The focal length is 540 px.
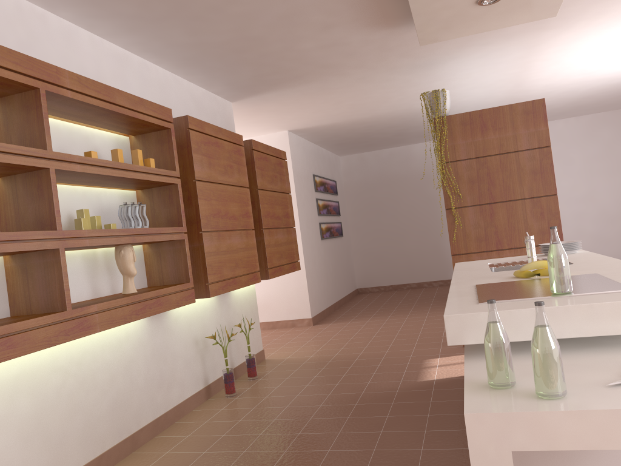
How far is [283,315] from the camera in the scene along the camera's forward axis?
6914 mm

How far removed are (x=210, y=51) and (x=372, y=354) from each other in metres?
2.86

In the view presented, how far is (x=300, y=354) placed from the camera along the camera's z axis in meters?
5.22

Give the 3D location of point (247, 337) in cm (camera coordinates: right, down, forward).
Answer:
(-53, 87, 447)

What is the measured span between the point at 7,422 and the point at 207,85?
10.1 feet

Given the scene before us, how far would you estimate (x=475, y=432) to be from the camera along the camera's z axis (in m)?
1.26

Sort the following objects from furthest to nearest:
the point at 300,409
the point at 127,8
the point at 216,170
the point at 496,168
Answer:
the point at 496,168
the point at 216,170
the point at 300,409
the point at 127,8

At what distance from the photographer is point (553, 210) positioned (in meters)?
4.42

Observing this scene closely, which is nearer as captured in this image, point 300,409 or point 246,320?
point 300,409

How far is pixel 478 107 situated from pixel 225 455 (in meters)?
5.58

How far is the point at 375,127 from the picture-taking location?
7394mm

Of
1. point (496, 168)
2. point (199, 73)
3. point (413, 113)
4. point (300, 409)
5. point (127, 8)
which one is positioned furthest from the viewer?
point (413, 113)

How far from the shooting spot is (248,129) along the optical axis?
6491 mm

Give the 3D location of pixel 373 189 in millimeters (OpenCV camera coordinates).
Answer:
(1127, -782, 9566)

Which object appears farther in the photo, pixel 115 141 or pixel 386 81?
pixel 386 81

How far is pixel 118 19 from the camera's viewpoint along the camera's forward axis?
311cm

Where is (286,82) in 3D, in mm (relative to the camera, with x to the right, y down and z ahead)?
(-213, -1333, 4778)

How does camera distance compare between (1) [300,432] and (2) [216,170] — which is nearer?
(1) [300,432]

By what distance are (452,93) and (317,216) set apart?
2.61 meters

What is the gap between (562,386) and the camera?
128 cm

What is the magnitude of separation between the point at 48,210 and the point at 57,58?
3.67 feet

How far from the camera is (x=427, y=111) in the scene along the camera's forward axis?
4.70 meters

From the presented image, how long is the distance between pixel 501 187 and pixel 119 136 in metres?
3.05
